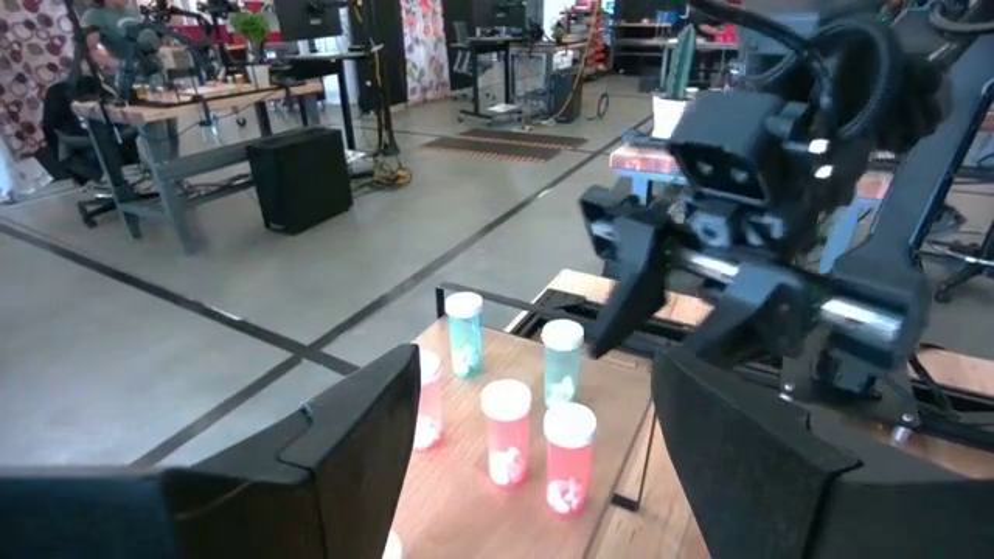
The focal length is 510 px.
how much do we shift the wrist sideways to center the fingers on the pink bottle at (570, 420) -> 26 millimetres right
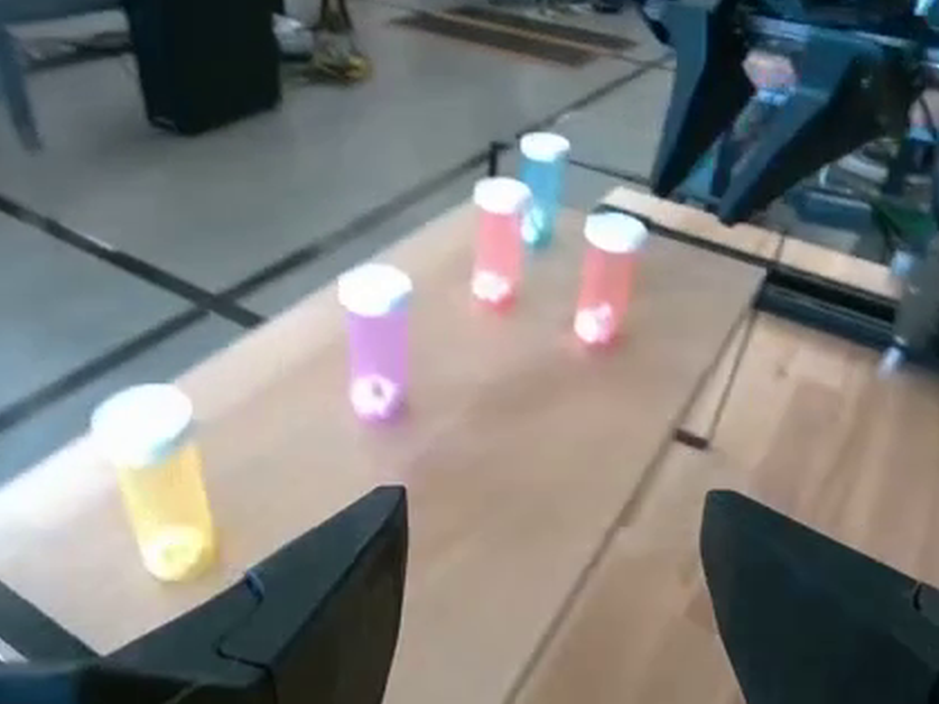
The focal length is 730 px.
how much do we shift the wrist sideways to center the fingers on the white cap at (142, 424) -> 113 millimetres left
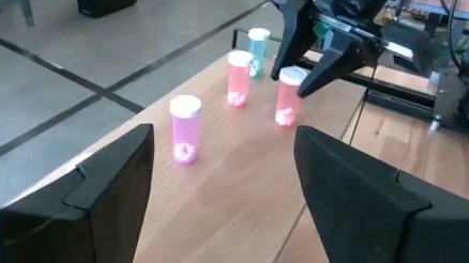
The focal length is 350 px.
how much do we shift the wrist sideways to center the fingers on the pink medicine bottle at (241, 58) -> 35 millimetres right
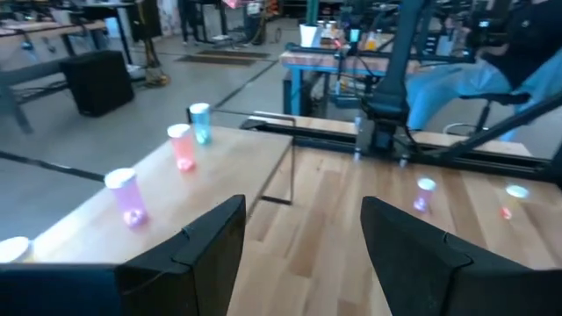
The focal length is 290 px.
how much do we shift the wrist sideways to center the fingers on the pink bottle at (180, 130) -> 146 millimetres left
